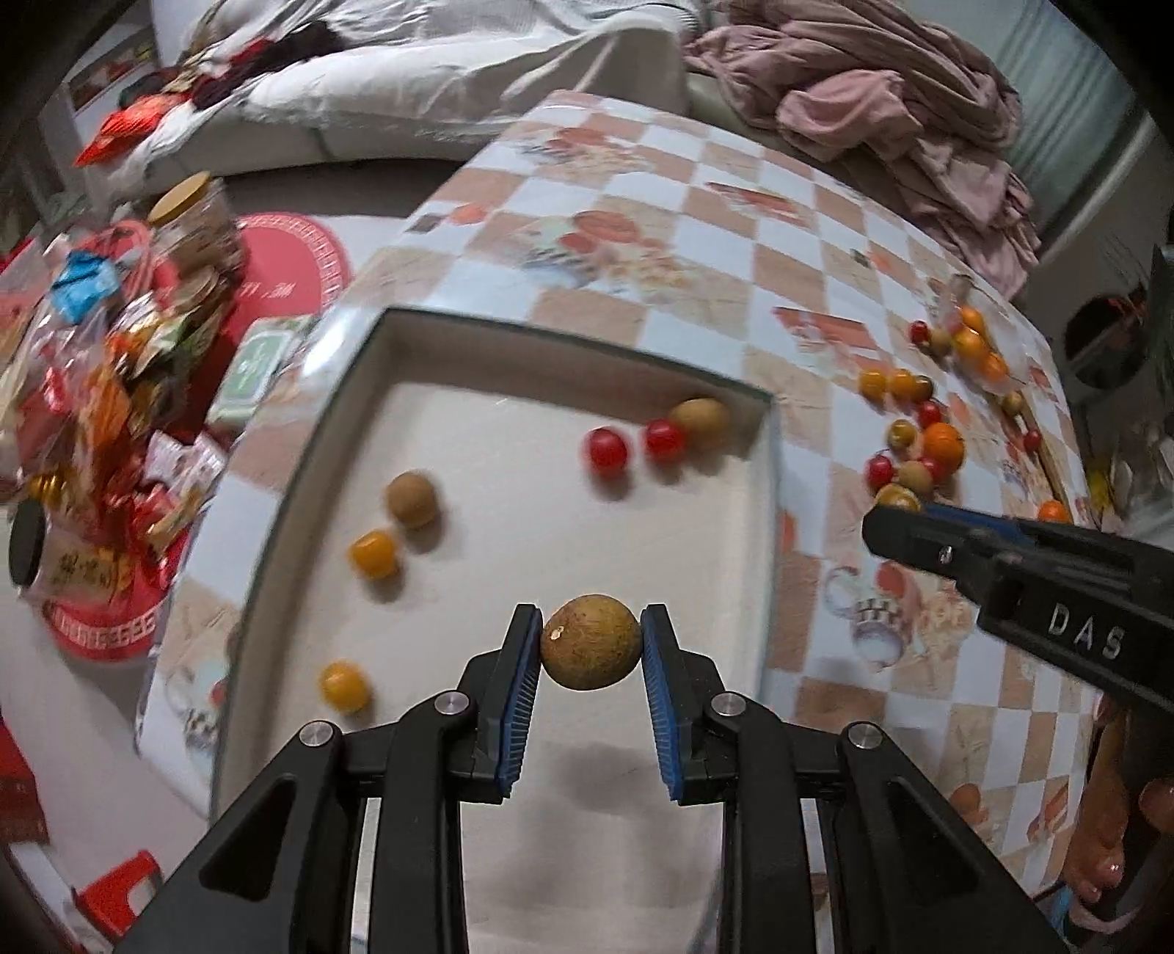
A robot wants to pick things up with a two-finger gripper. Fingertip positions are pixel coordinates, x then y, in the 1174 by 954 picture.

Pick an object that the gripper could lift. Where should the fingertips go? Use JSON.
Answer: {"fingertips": [[360, 503], [476, 510]]}

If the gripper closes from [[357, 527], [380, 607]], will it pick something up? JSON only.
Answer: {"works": true}

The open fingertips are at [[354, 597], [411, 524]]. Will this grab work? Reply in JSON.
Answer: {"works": false, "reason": "blocked"}

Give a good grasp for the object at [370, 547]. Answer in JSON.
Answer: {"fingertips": [[349, 528], [417, 595]]}

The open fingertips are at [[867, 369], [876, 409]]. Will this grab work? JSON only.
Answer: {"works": true}

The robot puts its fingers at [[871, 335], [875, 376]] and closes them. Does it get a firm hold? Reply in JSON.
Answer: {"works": false, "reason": "misses"}

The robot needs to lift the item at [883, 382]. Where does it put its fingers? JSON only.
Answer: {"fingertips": [[845, 365], [894, 409]]}

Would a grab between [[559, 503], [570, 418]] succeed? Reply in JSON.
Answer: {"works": false, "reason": "slips"}

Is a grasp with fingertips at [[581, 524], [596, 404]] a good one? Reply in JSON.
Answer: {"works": true}

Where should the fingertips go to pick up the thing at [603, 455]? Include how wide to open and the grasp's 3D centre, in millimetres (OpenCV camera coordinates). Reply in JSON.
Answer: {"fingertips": [[604, 506], [605, 422]], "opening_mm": 45, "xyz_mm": [7, -18, 217]}

